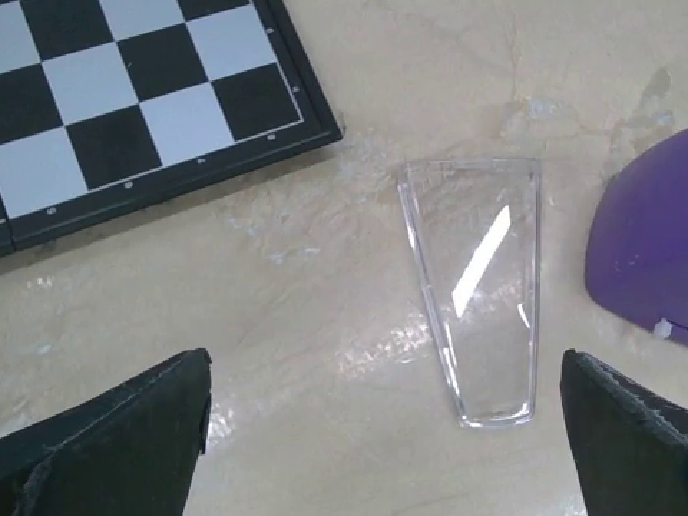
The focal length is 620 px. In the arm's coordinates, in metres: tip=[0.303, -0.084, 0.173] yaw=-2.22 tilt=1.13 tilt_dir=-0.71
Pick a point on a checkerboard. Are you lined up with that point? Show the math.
Checkerboard: pixel (55, 68)
Spot straight below the gripper: (353, 406)
Gap right in the image ≈ -0.150 m
Gap up in the image ≈ 0.157 m
Image right, in the arm's axes = (cos(yaw), sin(yaw)) = (cos(-2.22), sin(-2.22)) = (-0.605, -0.797)
Image up, in the arm's axes = (-sin(yaw), cos(yaw)) = (0.797, -0.605)
Move = gap right × image right + gap up × image up = -0.150 × (-0.605, -0.797) + 0.157 × (0.797, -0.605) = (0.216, 0.025) m
Goal = tip + move = (0.303, -0.084) + (0.216, 0.025) = (0.519, -0.059) m
Distance to move = √(0.216² + 0.025²) = 0.217 m
Lined up (within 0.02 m)? 0.217 ≥ 0.02, so no
